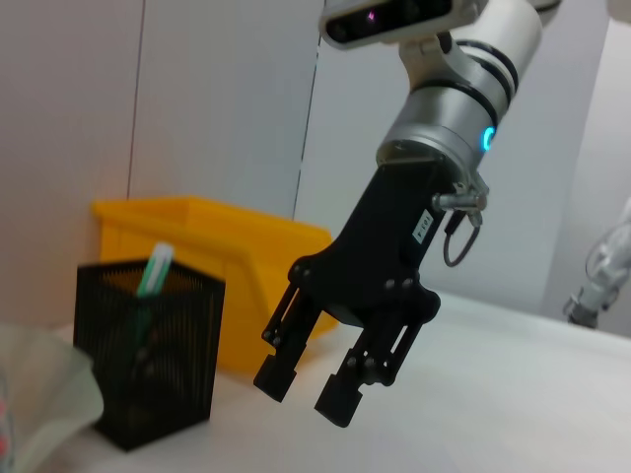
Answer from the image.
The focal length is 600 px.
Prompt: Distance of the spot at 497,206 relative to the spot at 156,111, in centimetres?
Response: It comes to 51.1 cm.

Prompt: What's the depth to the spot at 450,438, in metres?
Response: 0.468 m from the camera.

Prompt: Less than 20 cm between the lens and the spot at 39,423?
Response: no

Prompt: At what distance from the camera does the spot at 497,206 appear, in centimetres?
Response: Estimated at 88.2 cm.

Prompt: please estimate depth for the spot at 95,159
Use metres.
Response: Maybe 0.561 m.

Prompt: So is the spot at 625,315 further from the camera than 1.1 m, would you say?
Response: yes

